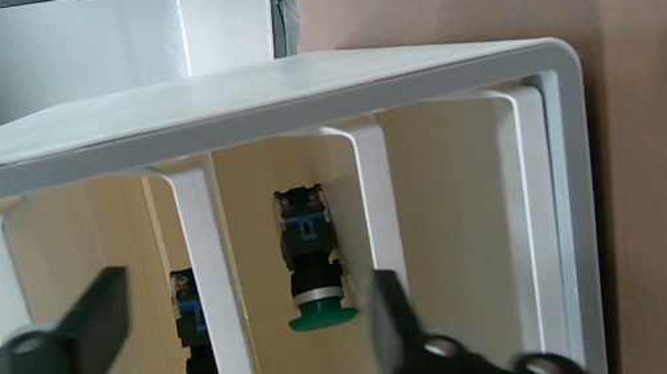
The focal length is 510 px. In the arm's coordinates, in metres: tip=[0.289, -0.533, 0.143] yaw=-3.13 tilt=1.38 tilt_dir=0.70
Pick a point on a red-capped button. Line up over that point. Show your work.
Red-capped button: pixel (190, 368)
Where the gripper would land: (636, 204)
Gap right in the picture ≈ -0.031 m
Gap up in the picture ≈ -0.118 m
Picture right, in the arm's axes = (cos(yaw), sin(yaw)) = (cos(-3.13), sin(-3.13)) = (-1.000, -0.012)
Picture up, in the arm's axes = (-sin(yaw), cos(yaw)) = (0.012, -1.000)
Move = gap right × picture right + gap up × picture up = -0.031 × (-1.000, -0.012) + (-0.118) × (0.012, -1.000) = (0.030, 0.118) m
New position = tip + move = (0.289, -0.533) + (0.030, 0.118) = (0.319, -0.415) m
Distance to move = √(0.030² + 0.118²) = 0.122 m
Lined up before moving (within 0.02 m)? 0.122 ≥ 0.02, so no
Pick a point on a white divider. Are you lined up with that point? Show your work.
White divider: pixel (212, 238)
Where the gripper would land: (636, 204)
Gap right in the picture ≈ -0.025 m
Gap up in the picture ≈ 0.005 m (as if seen from straight overhead; perspective puts the point's pixel below the landing spot)
Picture right, in the arm's axes = (cos(yaw), sin(yaw)) = (cos(-3.13), sin(-3.13)) = (-1.000, -0.012)
Picture up, in the arm's axes = (-sin(yaw), cos(yaw)) = (0.012, -1.000)
Move = gap right × picture right + gap up × picture up = -0.025 × (-1.000, -0.012) + 0.005 × (0.012, -1.000) = (0.025, -0.005) m
New position = tip + move = (0.289, -0.533) + (0.025, -0.005) = (0.314, -0.538) m
Distance to move = √(0.025² + (-0.005)²) = 0.025 m
Lined up (within 0.02 m)? 0.025 ≥ 0.02, so no
